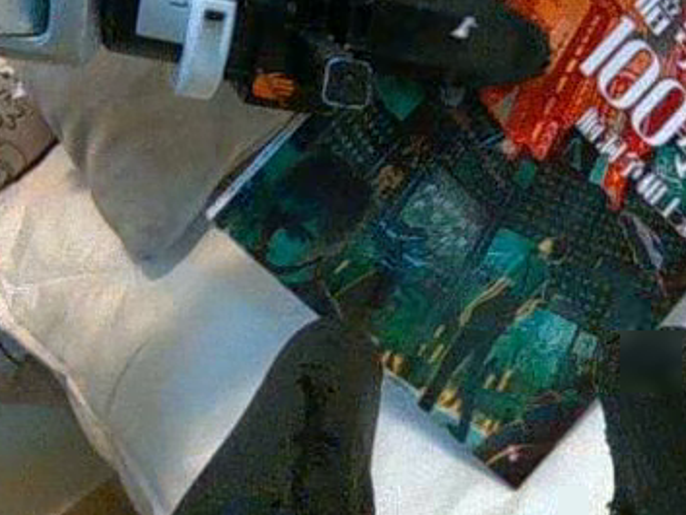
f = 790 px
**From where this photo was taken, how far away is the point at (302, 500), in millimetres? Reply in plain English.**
Estimated at 67 millimetres.

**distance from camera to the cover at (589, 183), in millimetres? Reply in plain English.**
It's 270 millimetres away.

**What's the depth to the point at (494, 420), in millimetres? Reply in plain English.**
267 millimetres from the camera.

